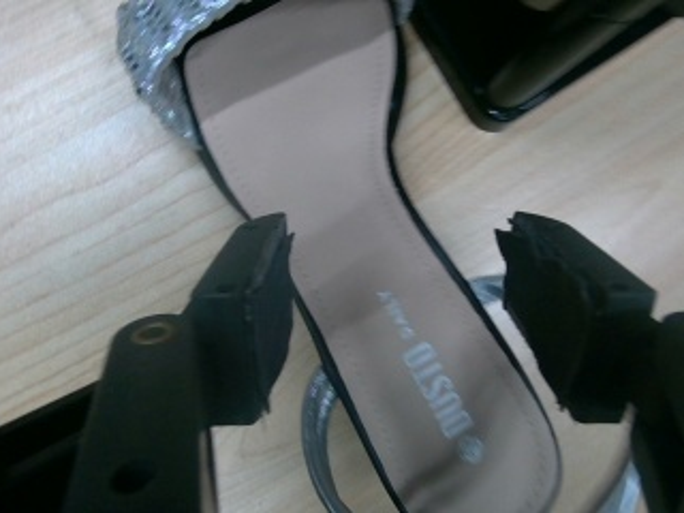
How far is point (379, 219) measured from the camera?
0.182m

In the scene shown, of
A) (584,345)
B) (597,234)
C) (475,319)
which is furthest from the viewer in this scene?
(597,234)

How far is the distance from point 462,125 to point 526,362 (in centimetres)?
10.1

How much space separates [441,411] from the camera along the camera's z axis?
0.159 m

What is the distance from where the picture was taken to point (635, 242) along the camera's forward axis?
0.635 feet

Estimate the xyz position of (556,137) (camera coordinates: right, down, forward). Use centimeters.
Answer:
(9.1, -5.0, 19.1)

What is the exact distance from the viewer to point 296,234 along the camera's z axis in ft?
0.587

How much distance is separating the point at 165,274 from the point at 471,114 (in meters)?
0.134

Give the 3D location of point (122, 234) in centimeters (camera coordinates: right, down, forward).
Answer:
(-8.0, -0.8, 17.3)

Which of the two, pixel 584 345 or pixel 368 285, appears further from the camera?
pixel 368 285

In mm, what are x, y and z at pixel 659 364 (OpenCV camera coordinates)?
(48, 16, 68)

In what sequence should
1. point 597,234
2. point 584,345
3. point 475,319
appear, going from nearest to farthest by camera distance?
point 584,345 < point 475,319 < point 597,234

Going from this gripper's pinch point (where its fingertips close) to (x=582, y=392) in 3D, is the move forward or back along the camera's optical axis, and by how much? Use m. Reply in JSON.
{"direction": "back", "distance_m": 0.028}

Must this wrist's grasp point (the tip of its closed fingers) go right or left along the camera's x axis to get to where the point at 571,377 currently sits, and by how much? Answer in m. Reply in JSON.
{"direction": "right", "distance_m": 0.030}

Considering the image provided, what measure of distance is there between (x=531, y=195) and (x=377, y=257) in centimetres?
7.1

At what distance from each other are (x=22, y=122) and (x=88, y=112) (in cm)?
2.2

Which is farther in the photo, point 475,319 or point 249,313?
point 475,319

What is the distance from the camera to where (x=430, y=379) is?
162mm

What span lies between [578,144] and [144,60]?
170 mm

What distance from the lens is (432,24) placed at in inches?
7.03

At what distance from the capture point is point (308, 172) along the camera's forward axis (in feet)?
0.590

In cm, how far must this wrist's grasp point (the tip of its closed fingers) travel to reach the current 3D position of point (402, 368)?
7.3

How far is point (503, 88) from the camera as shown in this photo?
166mm

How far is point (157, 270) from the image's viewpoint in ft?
0.573

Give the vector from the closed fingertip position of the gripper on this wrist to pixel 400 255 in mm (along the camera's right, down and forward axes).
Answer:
(12, 4, 69)

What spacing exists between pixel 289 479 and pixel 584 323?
5.51 inches
